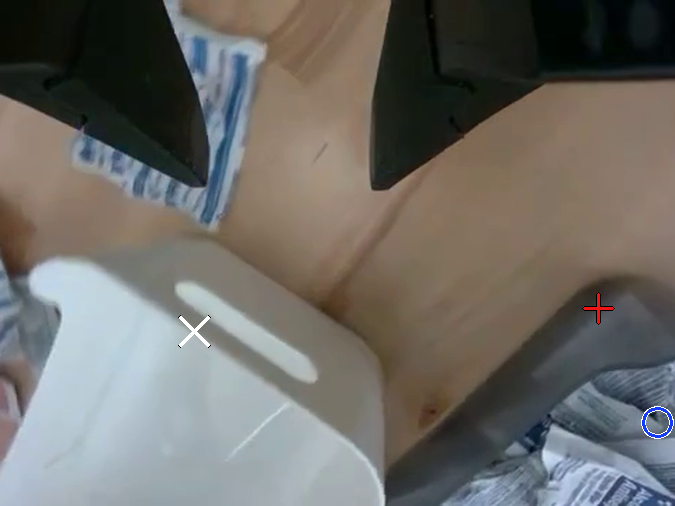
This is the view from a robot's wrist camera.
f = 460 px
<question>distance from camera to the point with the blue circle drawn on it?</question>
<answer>0.163m</answer>
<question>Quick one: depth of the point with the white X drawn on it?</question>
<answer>0.136m</answer>
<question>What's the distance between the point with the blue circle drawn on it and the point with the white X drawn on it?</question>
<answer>0.163m</answer>
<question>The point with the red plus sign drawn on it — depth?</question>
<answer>0.173m</answer>
